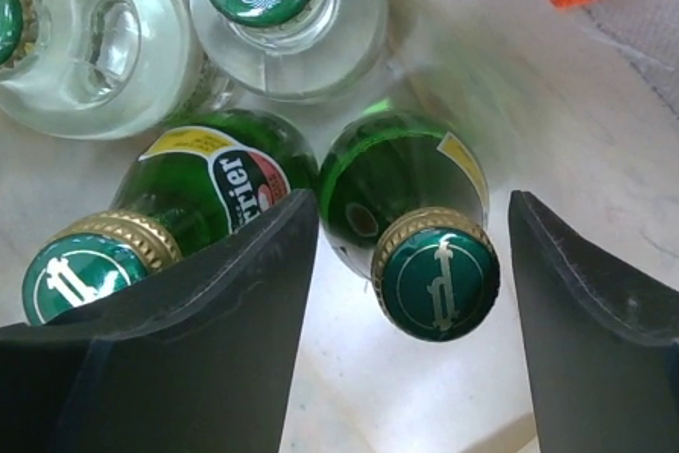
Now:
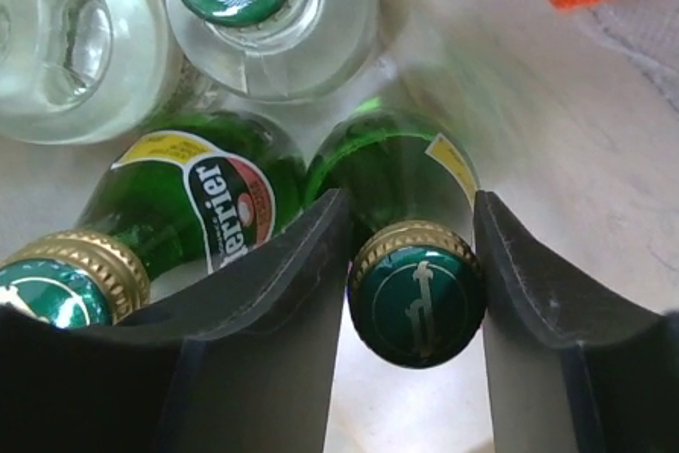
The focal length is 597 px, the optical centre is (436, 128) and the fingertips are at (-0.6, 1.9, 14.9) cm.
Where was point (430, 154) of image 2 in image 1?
[441, 150]
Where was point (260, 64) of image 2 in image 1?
[279, 63]
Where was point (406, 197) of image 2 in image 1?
[419, 189]
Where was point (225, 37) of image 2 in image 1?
[247, 38]
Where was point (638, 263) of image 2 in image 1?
[634, 250]
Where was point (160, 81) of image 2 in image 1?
[180, 81]
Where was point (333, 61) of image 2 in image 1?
[347, 61]
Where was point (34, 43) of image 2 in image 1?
[67, 43]
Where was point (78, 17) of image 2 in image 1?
[104, 19]
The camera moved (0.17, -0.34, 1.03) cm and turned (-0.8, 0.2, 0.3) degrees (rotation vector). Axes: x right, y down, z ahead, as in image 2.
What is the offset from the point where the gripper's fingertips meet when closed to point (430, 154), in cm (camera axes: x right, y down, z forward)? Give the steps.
Match in image 1: (441, 150)
Lens distortion: small
Without the rotation = (441, 150) rotated by (0.8, -0.2, -0.3) degrees = (439, 142)
Shift in y = 142 - 154 = -12 px
Pixels from centre = 142 - 128 = 14 px
Depth = (focal length * move down - pixels from centre * move ahead) / shift = (597 * (-0.34) - 14 * 1.03) / (-12) = (-202.98 - 14.42) / (-12) = -217.4 / (-12) = 18.1 cm
Right of the camera = (x - centre x) * depth / focal length = (430 - 436) * 18.1 / 597 = -0.2 cm
Down from the camera = (y - centre y) * depth / focal length = (154 - 128) * 18.1 / 597 = 0.8 cm
Offset = (right, down, depth) - fingertips = (-0.2, 0.8, 18.1) - (-0.6, 1.9, 14.9) = (0.4, -1.1, 3.2) cm
Would the fingertips close on that exact spot? no
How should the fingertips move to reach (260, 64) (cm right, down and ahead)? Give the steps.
Match in image 1: (279, 63)
Lens distortion: small
Without the rotation = (279, 63) rotated by (0.8, -0.2, -0.3) degrees = (276, 55)
Shift in x = 276 - 260 = 16 px
Pixels from centre = 276 - 436 = -160 px
Depth = (focal length * move right - pixels from centre * move ahead) / shift = (597 * 0.17 - (-160) * 1.03) / 16 = (101.49 - (-164.8)) / 16 = 266.29 / 16 = 16.6 cm
Right of the camera = (x - centre x) * depth / focal length = (260 - 436) * 16.6 / 597 = -4.9 cm
Down from the camera = (y - centre y) * depth / focal length = (64 - 128) * 16.6 / 597 = -1.8 cm
Offset = (right, down, depth) - fingertips = (-4.9, -1.8, 16.6) - (-0.6, 1.9, 14.9) = (-4.3, -3.7, 1.7) cm
Would the fingertips close on that exact spot? no
